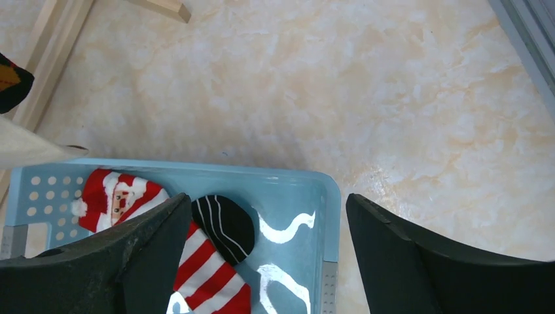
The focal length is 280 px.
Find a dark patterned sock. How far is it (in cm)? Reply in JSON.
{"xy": [222, 219], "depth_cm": 29.3}
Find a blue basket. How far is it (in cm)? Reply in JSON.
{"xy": [290, 199], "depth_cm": 29.5}
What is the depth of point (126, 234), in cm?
8.9
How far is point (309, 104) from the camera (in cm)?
30.3
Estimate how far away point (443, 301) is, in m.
0.065
